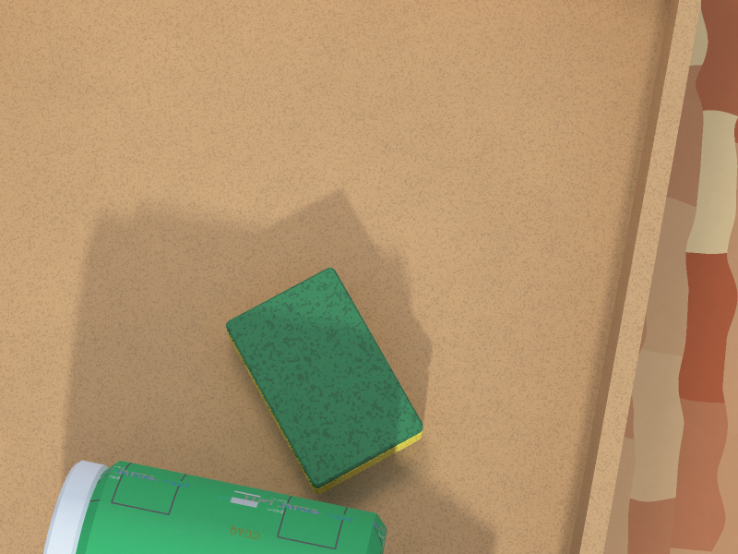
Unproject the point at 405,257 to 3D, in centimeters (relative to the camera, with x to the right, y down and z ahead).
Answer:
(1.9, -1.0, 107.2)

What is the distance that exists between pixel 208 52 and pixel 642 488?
1.062ft

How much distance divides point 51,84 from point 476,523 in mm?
323

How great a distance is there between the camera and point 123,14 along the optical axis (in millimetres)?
1108

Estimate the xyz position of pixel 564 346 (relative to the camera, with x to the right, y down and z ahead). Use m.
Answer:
(0.100, 0.036, 1.059)

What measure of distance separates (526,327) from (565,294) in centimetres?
2.7

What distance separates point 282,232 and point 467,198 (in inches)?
3.85

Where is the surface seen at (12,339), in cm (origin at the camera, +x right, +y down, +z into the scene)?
(-18.3, 3.2, 106.1)

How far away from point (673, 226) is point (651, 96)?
0.235 feet

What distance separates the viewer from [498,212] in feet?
3.537

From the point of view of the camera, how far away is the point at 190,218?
42.43 inches

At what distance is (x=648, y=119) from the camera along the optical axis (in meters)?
1.084

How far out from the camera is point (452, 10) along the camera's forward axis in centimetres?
110.8

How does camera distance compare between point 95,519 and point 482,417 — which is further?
point 482,417

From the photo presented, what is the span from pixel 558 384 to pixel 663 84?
0.161 m

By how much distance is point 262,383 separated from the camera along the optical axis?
3.374 ft

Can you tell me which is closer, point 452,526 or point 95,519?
point 95,519

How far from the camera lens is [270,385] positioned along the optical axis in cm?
102.8

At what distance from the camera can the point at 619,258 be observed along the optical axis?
42.17 inches

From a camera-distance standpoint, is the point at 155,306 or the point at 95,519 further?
the point at 155,306

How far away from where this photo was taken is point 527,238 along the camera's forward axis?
1.074m
